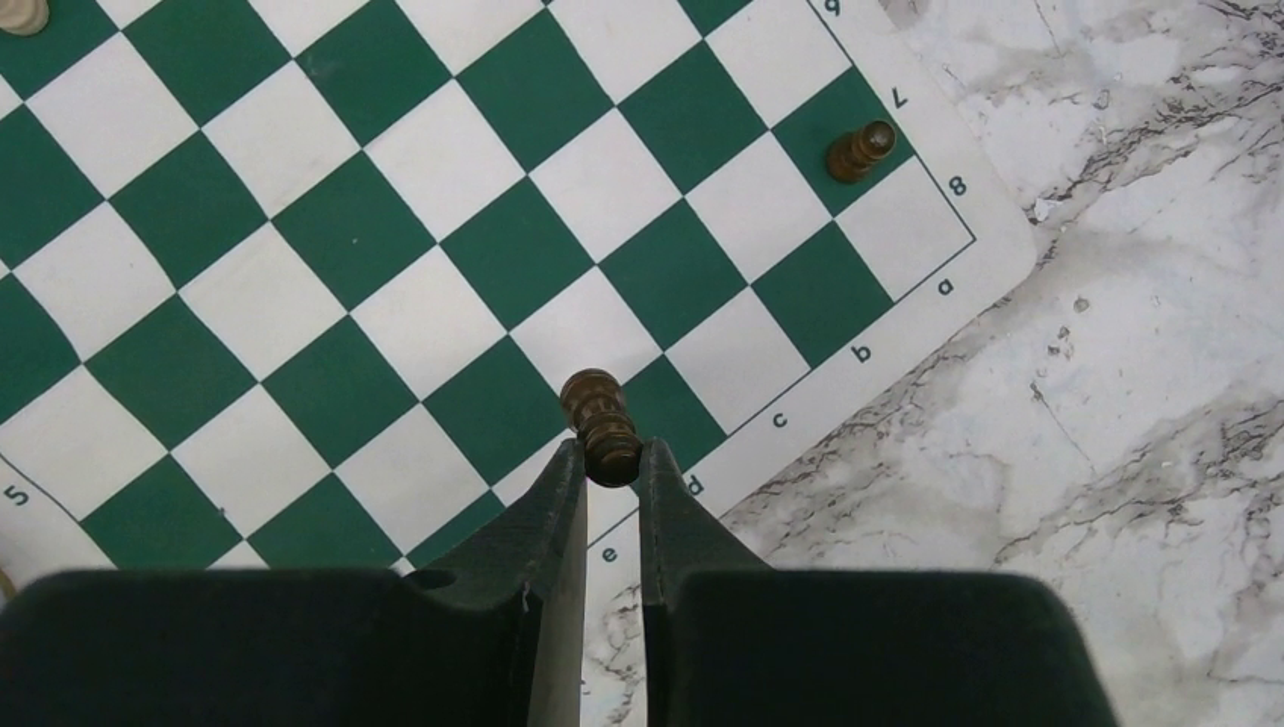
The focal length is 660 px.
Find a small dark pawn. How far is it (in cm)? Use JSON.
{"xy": [862, 147], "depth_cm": 20.1}
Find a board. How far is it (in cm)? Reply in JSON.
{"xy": [380, 208], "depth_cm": 21.2}
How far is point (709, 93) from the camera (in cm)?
21.8
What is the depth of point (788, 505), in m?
0.231
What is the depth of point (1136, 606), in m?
0.244
